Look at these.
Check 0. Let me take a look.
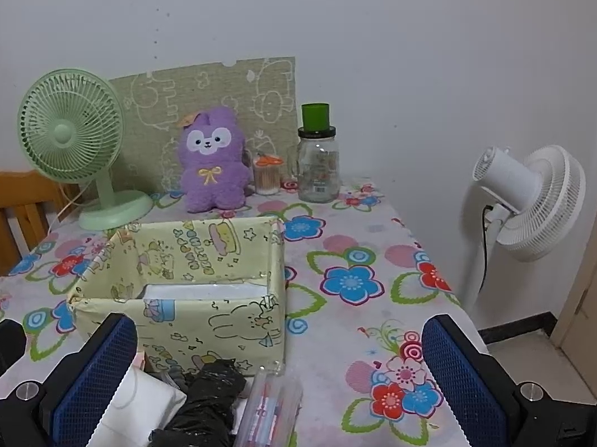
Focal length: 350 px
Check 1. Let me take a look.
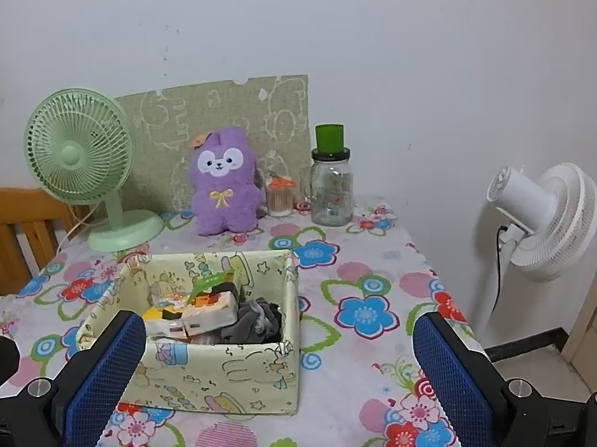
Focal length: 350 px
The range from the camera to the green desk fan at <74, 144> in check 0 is 510 mm.
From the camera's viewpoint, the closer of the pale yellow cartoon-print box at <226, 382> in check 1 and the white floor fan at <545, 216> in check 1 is the pale yellow cartoon-print box.
